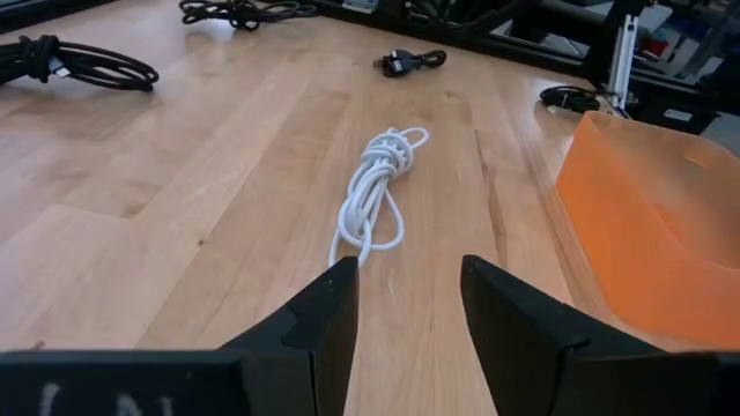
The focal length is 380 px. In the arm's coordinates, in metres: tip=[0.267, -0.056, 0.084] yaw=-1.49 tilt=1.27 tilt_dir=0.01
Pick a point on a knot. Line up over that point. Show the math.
Knot: at (39, 50)
Where the gripper would land: below the image
Error right in the image ≈ -0.262 m
Error up in the image ≈ 0.227 m
Image right, in the arm's axes = (cos(yaw), sin(yaw)) = (cos(-1.49), sin(-1.49)) = (0.081, -0.997)
Image up, in the arm's axes = (-sin(yaw), cos(yaw)) = (0.997, 0.081)
Move = error right × image right + error up × image up = -0.262 × (0.081, -0.997) + 0.227 × (0.997, 0.081) = (0.205, 0.280) m
Target = tip + move = (0.267, -0.056) + (0.205, 0.280) = (0.472, 0.224) m
Length of the move = √(0.205² + 0.280²) = 0.347 m
Lined up before the move (within 0.02 m)? 0.347 ≥ 0.02, so no
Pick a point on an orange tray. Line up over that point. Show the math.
Orange tray: at (666, 259)
Where the gripper would land: below the image
Error right in the image ≈ 0.162 m
Error up in the image ≈ 0.070 m
Image right, in the arm's axes = (cos(yaw), sin(yaw)) = (cos(-1.49), sin(-1.49)) = (0.081, -0.997)
Image up, in the arm's axes = (-sin(yaw), cos(yaw)) = (0.997, 0.081)
Move = error right × image right + error up × image up = 0.162 × (0.081, -0.997) + 0.070 × (0.997, 0.081) = (0.083, -0.156) m
Target = tip + move = (0.267, -0.056) + (0.083, -0.156) = (0.350, -0.212) m
Length of the move = √(0.083² + (-0.156)²) = 0.177 m
Lined up before the move (within 0.02 m)? 0.177 ≥ 0.02, so no
